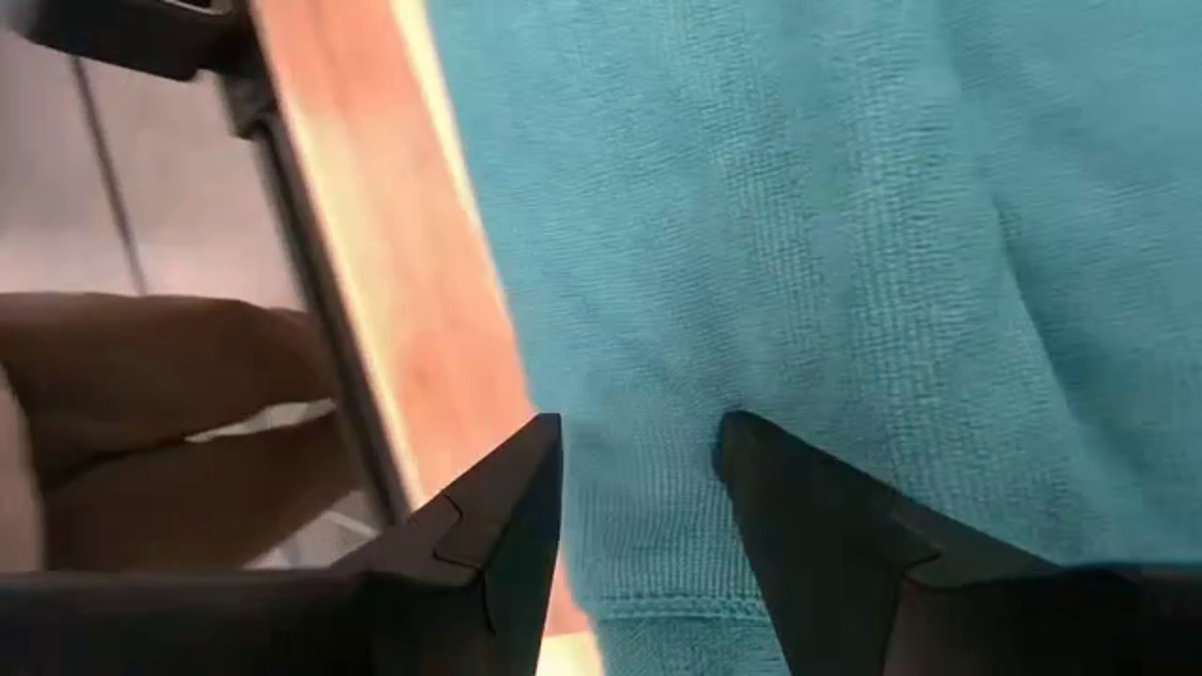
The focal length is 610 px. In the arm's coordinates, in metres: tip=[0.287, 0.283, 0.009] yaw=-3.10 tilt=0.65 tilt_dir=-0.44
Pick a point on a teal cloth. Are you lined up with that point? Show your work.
Teal cloth: pixel (840, 203)
Where the gripper would land if lowered straight down: (677, 435)
Gap right in the picture ~ 0.029 m
Gap up in the picture ~ 0.042 m
Picture right, in the arm's axes = (cos(yaw), sin(yaw)) = (cos(-3.10), sin(-3.10)) = (-0.999, -0.042)
Picture up, in the arm's axes = (-sin(yaw), cos(yaw)) = (0.042, -0.999)
Move = gap right * picture right + gap up * picture up = 0.029 * (-0.999, -0.042) + 0.042 * (0.042, -0.999) = (-0.027, -0.043) m
New position = tip + move = (0.287, 0.283) + (-0.027, -0.043) = (0.260, 0.240) m
Length of the move = sqrt((-0.027)**2 + (-0.043)**2) = 0.051 m
Lined up (within 0.02 m)? 0.051 >= 0.02, so no
